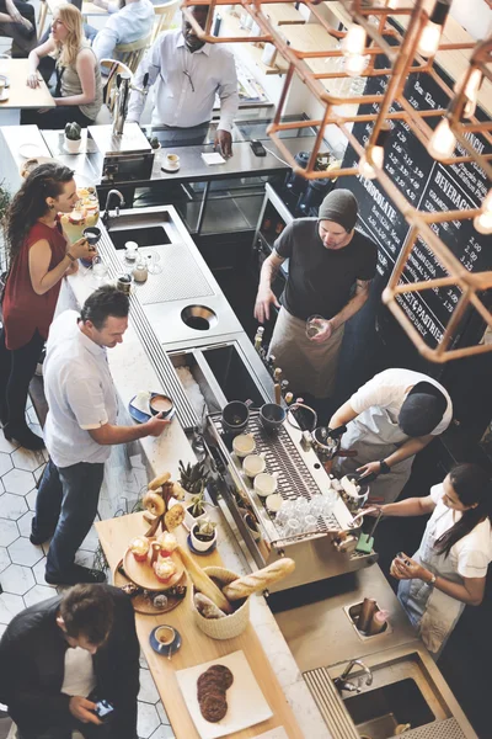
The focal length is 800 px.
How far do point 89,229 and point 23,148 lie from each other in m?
1.05

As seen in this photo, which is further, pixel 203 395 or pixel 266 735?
pixel 203 395

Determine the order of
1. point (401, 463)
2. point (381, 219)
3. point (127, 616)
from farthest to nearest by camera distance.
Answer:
point (381, 219) > point (401, 463) > point (127, 616)

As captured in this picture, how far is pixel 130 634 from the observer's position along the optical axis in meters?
2.77

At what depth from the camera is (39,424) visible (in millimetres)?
4965

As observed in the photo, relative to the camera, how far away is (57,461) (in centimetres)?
374

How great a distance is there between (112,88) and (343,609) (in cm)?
399

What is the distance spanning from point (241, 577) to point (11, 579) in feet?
5.45

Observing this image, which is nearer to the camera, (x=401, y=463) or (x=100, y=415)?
(x=100, y=415)

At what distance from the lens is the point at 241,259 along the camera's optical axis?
20.7 ft

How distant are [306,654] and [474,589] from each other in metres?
0.79

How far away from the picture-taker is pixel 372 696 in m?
3.41

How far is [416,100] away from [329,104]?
92.1 inches

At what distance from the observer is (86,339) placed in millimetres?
3416

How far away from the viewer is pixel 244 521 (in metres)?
3.48

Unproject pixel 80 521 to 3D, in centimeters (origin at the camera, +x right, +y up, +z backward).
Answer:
(-82, -75, -393)

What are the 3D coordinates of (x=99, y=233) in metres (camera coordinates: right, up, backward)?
(-0.89, 0.82, -4.80)

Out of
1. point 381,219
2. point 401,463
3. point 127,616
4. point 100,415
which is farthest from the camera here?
point 381,219

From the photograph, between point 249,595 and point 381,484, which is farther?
point 381,484

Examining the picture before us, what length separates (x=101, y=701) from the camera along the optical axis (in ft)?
9.73

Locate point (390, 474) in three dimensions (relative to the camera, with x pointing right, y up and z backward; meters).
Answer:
(0.78, -0.57, -4.29)

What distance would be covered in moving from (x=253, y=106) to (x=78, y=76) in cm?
139

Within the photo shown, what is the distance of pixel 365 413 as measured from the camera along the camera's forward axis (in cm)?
423
